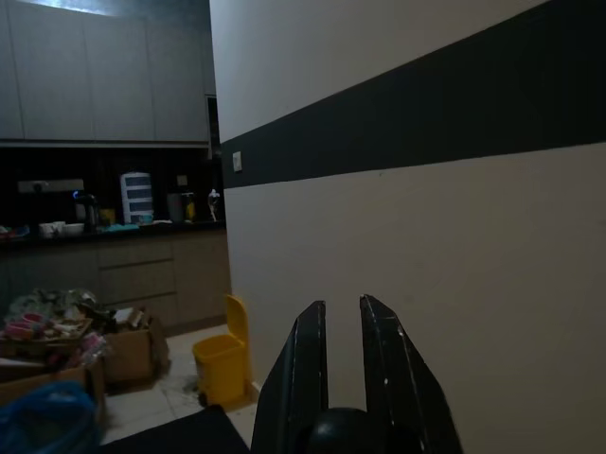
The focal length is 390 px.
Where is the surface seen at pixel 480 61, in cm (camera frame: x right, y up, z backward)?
(30.0, 28.3, -65.3)

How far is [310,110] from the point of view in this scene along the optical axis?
1.11 m

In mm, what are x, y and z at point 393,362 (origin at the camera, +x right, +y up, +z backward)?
(19, -29, -81)

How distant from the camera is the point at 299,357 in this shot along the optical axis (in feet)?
0.26

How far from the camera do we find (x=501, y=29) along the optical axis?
619 millimetres

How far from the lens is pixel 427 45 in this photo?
0.74 metres

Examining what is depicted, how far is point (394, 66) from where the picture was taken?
0.82m

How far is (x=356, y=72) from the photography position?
0.93m

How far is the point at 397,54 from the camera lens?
0.81 m

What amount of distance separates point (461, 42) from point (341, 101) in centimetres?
35.5

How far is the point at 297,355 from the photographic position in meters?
0.08

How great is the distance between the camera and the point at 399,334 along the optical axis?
0.09 meters

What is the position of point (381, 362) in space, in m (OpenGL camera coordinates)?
(0.016, -0.029, -0.082)
